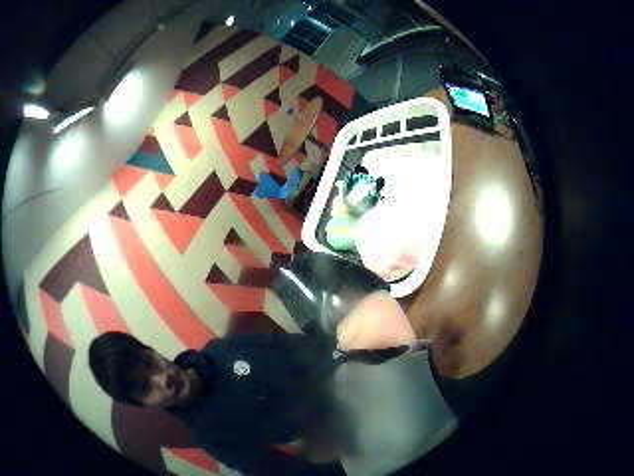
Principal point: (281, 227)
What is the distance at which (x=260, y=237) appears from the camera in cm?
197.9

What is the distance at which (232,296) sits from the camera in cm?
127.4

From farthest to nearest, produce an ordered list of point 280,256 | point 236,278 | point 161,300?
point 280,256 > point 236,278 > point 161,300

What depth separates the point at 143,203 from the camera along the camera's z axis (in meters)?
1.26

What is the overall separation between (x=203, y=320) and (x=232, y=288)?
0.41 m

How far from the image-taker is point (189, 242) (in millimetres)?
1365

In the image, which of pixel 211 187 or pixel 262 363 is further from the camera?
pixel 211 187

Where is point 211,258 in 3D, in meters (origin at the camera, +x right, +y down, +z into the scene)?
(-0.686, 0.305, 1.404)

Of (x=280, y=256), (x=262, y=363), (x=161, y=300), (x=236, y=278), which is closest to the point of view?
(x=262, y=363)

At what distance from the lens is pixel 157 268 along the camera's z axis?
1028 millimetres

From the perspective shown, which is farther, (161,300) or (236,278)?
(236,278)

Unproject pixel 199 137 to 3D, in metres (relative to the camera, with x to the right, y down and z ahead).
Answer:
(-1.223, -1.342, 1.909)

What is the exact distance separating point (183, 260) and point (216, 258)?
330 mm

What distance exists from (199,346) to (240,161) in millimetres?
2394

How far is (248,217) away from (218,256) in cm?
76.2

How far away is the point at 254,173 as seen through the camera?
2.43 meters

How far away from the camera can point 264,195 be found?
2022mm

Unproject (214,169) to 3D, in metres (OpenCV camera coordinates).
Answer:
(-0.979, -0.861, 2.080)

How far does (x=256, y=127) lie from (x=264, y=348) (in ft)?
8.96

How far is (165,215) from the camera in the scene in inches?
53.62

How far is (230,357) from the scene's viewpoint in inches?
16.19

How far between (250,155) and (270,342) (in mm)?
2470

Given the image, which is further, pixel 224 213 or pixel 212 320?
pixel 224 213
